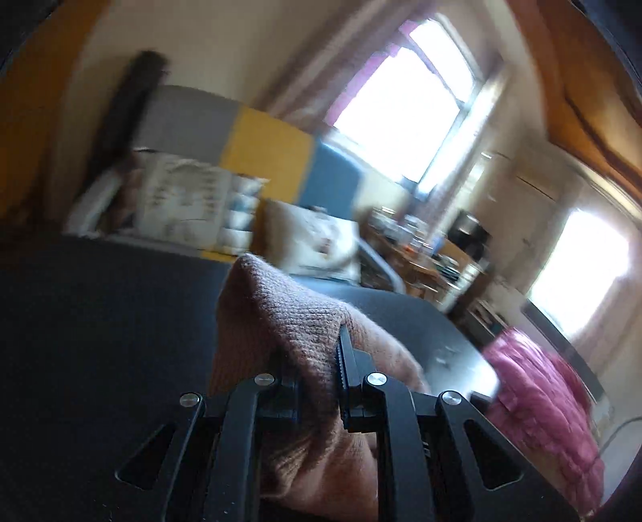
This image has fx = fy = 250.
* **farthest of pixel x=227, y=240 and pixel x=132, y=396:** pixel x=227, y=240
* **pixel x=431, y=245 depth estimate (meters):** 1.9
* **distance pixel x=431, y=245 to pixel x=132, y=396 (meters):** 2.1
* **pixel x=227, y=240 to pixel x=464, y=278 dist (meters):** 2.3
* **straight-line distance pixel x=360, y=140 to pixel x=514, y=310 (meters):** 2.6
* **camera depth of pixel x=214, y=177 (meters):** 0.8
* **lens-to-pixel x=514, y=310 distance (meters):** 2.2
